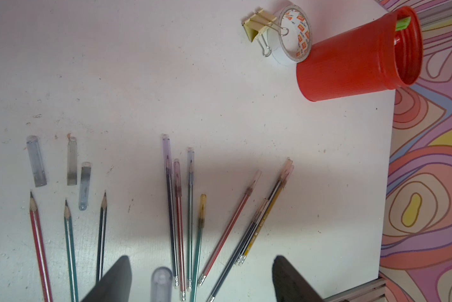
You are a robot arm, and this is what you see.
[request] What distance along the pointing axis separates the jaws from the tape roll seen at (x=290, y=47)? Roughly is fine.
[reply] 39 cm
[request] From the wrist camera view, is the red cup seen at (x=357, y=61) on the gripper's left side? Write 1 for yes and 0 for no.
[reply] 0
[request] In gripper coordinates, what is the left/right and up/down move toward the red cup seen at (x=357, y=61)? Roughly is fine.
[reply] Right by 24 cm; up by 5 cm
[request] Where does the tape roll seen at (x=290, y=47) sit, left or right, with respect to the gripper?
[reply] Right
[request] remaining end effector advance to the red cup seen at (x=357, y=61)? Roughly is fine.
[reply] 29 cm
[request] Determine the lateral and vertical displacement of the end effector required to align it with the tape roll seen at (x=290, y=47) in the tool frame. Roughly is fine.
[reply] Right by 17 cm; up by 6 cm
